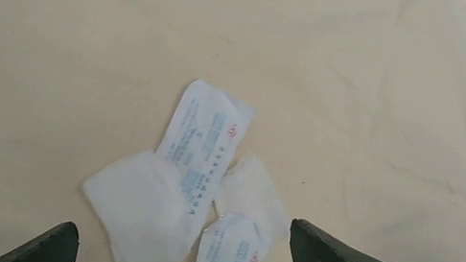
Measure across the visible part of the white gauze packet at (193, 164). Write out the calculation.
Real size ≈ 13.8 cm
Edges: (110, 241), (253, 110)
Size in the image = sqrt((253 - 110)^2 + (241 - 110)^2) = 194 px
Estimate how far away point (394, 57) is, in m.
0.350
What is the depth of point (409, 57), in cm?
35.9
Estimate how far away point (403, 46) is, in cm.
35.7
